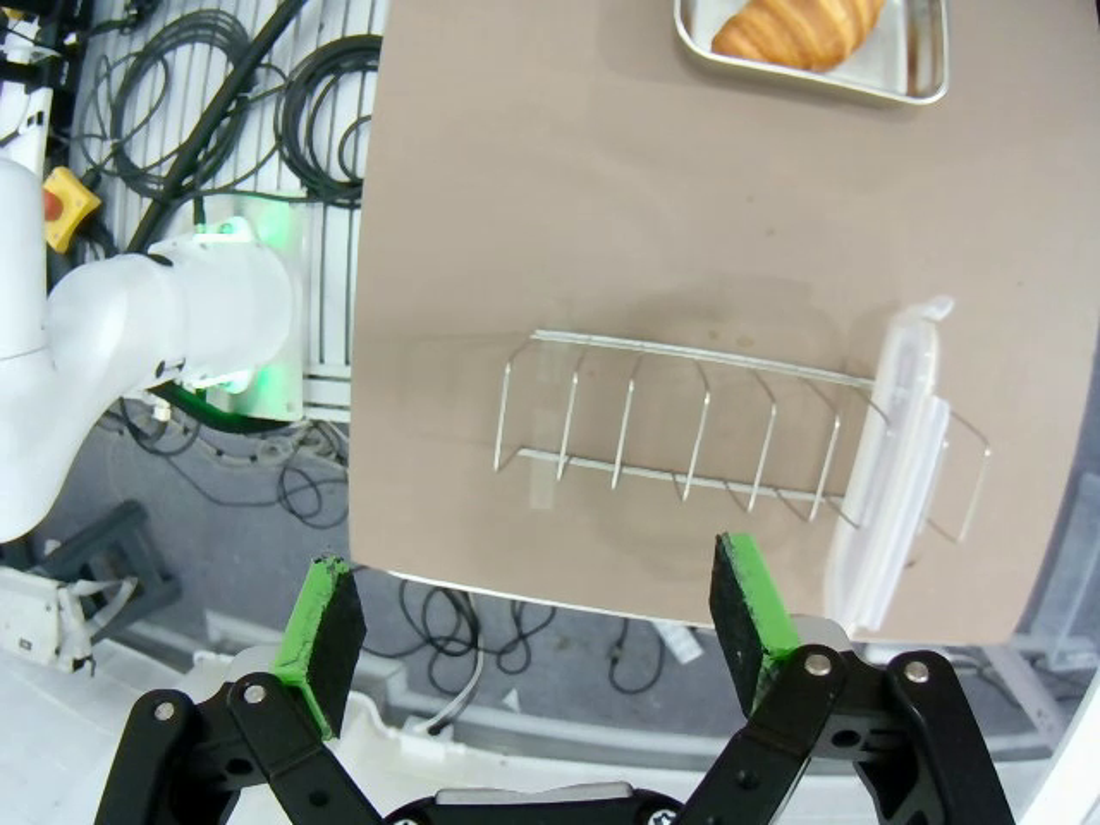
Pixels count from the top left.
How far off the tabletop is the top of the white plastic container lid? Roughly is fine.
169 mm
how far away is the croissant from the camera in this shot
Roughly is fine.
320 mm
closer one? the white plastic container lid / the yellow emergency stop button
The white plastic container lid
